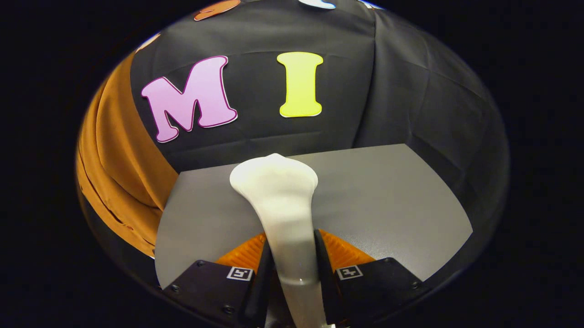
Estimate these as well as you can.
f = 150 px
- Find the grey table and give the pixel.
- (388, 196)
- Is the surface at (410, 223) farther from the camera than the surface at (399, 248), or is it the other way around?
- The surface at (410, 223).
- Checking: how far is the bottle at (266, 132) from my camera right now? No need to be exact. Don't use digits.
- Not visible.
